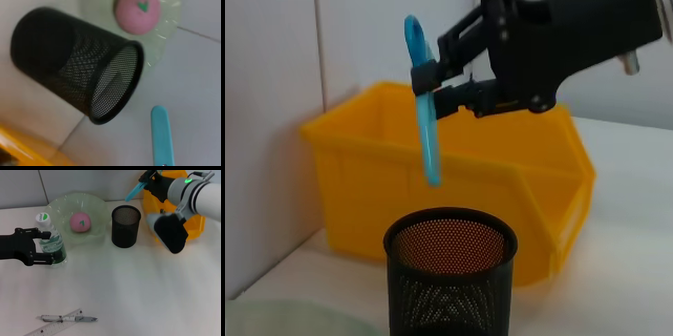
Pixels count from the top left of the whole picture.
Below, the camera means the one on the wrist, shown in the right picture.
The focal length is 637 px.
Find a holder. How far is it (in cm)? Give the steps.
Position in the image: (450, 303)
Edges: (388, 308), (509, 308)
Span in the image = 509 - 388 = 121 px
Physical span ≈ 7.5 cm
Depth = focal length × physical span / span in the image = 637 × 7.5 / 121 = 39.5 cm
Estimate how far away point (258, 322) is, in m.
0.414
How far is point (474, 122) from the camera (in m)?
0.591
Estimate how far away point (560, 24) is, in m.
0.339
